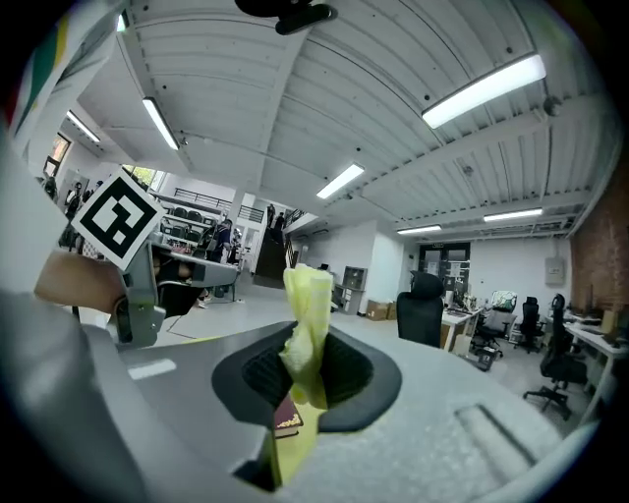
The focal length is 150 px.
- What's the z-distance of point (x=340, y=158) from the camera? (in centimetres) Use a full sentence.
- Point (x=340, y=158) has a depth from the camera of 216.0 centimetres.
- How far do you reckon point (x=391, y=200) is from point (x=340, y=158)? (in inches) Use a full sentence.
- distance from point (x=391, y=200) to point (x=340, y=158) is roughly 64.8 inches
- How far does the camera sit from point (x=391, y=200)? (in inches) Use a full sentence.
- The z-distance from the camera to point (x=391, y=200) is 119.4 inches.
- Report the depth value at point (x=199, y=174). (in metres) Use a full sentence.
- Point (x=199, y=174) lies at roughly 2.916 metres from the camera.
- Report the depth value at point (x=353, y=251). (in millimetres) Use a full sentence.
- From the lens, point (x=353, y=251) is about 4449 millimetres away.
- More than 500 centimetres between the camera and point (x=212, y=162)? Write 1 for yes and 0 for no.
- 0
